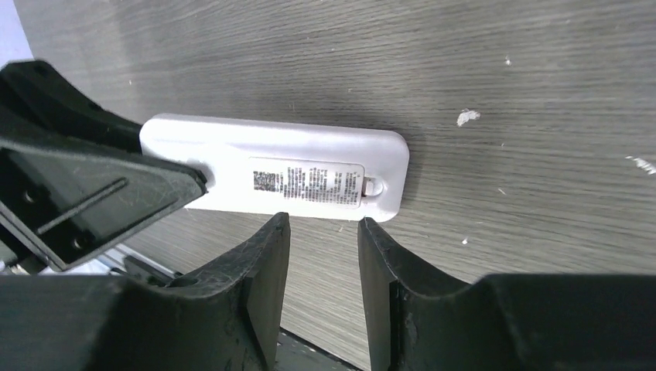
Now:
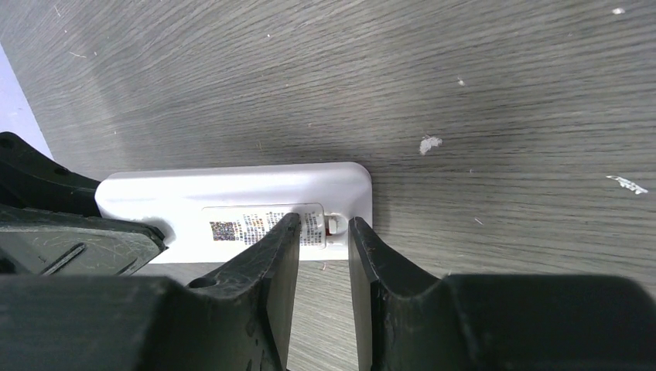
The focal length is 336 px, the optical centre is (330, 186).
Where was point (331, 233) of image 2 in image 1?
[366, 194]
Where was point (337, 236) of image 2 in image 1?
[372, 197]
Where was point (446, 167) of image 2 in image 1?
[480, 139]
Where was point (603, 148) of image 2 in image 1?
[628, 131]
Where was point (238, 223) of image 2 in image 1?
[281, 175]
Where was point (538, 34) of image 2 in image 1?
[587, 24]
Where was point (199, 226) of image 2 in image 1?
[241, 174]
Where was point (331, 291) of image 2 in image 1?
[344, 253]
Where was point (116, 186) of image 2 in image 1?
[163, 126]
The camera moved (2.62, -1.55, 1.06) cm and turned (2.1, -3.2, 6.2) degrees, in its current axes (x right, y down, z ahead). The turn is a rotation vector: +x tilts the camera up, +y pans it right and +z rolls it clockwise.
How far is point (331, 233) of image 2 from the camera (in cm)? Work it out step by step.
In image 1: (366, 194)
Lens distortion: small
Without the rotation = (366, 194) rotated by (-2.1, 3.2, -6.2) degrees = (386, 201)
Disparity in x = 386 - 331 = 55 px
Pixels from centre = 386 - 330 = 56 px
Depth = (focal length * move right - pixels from centre * move ahead) / disparity = (336 * 2.62 - 56 * 1.06) / 55 = (880.32 - 59.36) / 55 = 820.96 / 55 = 14.9 cm
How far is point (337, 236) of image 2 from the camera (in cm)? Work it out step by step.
In image 1: (372, 197)
Lens distortion: small
Without the rotation = (372, 197) rotated by (-2.1, 3.2, -6.2) degrees = (393, 204)
Disparity in x = 393 - 337 = 56 px
Pixels from centre = 393 - 330 = 63 px
Depth = (focal length * move right - pixels from centre * move ahead) / disparity = (336 * 2.62 - 63 * 1.06) / 56 = (880.32 - 66.78) / 56 = 813.54 / 56 = 14.5 cm
